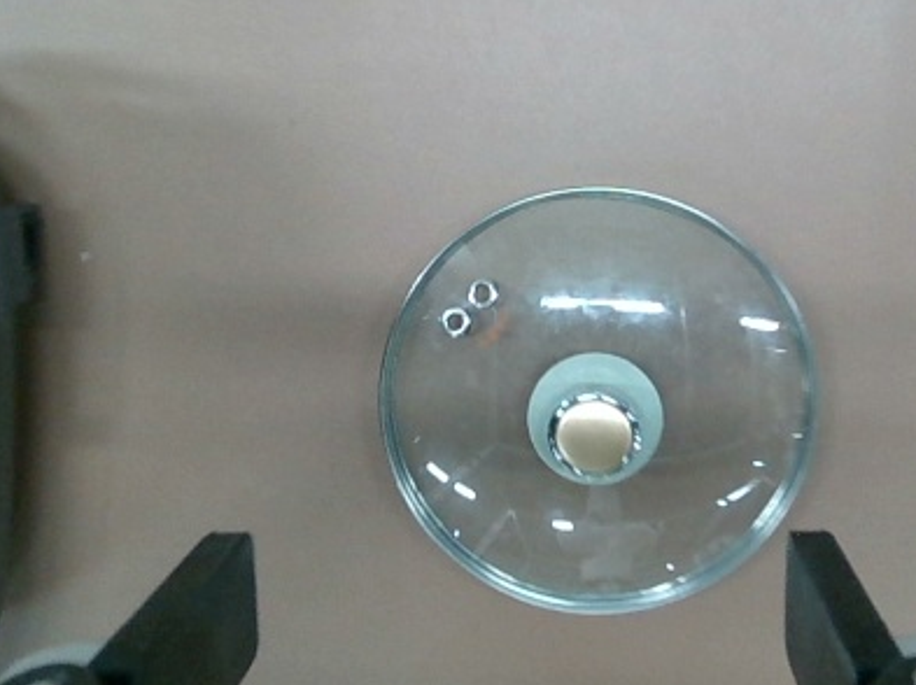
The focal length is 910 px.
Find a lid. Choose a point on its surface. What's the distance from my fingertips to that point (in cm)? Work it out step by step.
Where the fingertips would meet: pixel (524, 551), depth ≈ 16.4 cm
Lid: pixel (602, 376), depth ≈ 47.1 cm
Ahead = object depth - fingertip depth = 47.1 - 16.4 = 30.7 cm
Right of the fingertips ≈ 2.2 cm
Down from the fingertips ≈ 2.4 cm
Total distance = sqrt(ahead^2 + right^2 + down^2) = sqrt(30.7^2 + 2.2^2 + 2.4^2) = 30.9 cm
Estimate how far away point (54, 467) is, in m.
0.514
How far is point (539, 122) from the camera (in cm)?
49.3
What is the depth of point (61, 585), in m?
0.520
